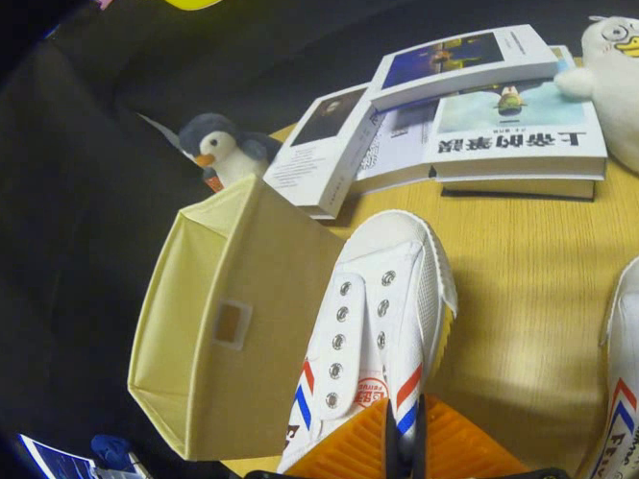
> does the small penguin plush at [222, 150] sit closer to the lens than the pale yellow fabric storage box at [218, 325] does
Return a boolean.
False
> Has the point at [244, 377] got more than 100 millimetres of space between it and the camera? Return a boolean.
True
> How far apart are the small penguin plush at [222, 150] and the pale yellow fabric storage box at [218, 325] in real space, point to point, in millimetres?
The distance is about 395 millimetres.
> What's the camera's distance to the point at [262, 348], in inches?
Somewhere near 9.8 inches.
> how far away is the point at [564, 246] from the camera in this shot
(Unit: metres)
Roughly 0.223 metres from the viewpoint.
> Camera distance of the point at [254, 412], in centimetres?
22.7 centimetres or so.
